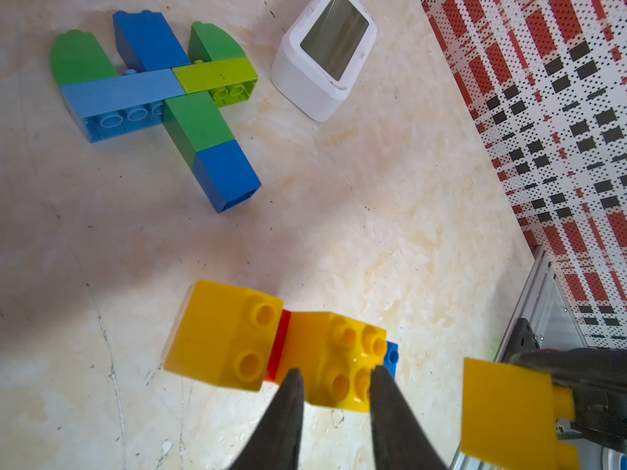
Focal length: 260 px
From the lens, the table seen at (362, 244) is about 29 centimeters away.
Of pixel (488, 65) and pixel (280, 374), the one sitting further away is pixel (488, 65).
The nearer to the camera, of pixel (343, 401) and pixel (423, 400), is pixel (343, 401).
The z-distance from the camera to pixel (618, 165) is 40 centimeters.
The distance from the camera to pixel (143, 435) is 18 centimeters.
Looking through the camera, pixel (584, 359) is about 8 centimeters away.
